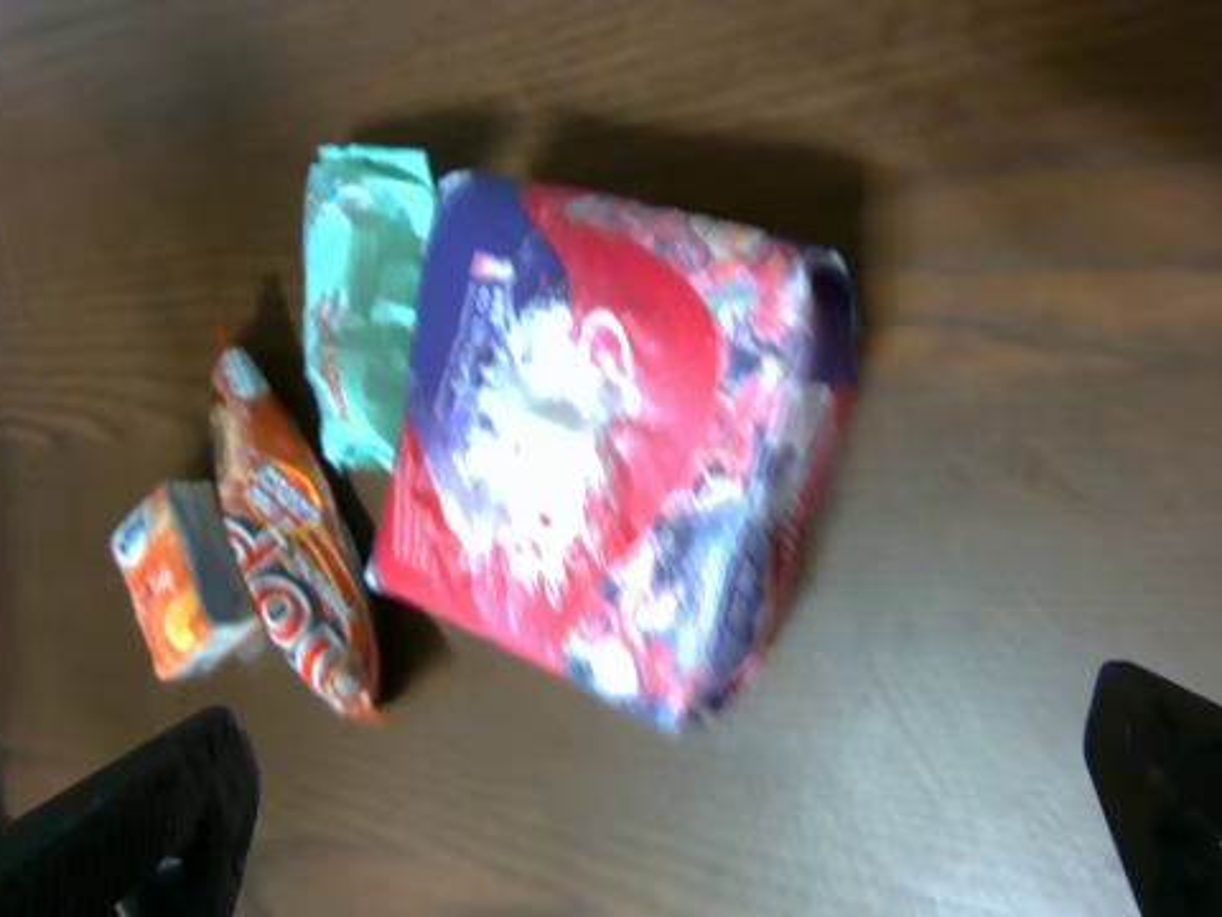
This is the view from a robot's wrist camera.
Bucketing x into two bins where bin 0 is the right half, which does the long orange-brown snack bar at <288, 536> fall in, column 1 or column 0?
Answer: column 1
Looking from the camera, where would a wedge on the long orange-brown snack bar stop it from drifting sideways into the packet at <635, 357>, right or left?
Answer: right
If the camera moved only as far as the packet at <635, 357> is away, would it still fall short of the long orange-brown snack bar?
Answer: yes
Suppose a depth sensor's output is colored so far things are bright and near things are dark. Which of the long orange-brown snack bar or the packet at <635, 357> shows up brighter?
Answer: the long orange-brown snack bar
